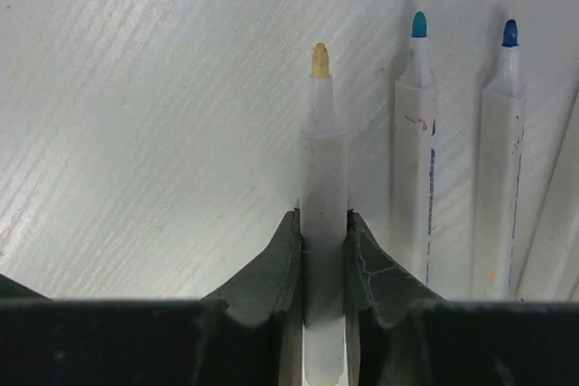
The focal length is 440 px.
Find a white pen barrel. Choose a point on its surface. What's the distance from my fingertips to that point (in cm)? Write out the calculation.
Where the fingertips would meet: pixel (326, 217), depth ≈ 14.9 cm
White pen barrel: pixel (501, 112), depth ≈ 13.0 cm
Forward = object depth − fingertip depth = 13.0 − 14.9 = -1.9 cm
Right of the fingertips ≈ 5.2 cm
Down from the fingertips ≈ -3.3 cm
Straight-line distance = √(forward² + right² + down²) = √((-1.9)² + 5.2² + (-3.3)²) = 6.4 cm
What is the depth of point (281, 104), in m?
0.135
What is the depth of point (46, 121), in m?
0.138
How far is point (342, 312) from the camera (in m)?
0.137
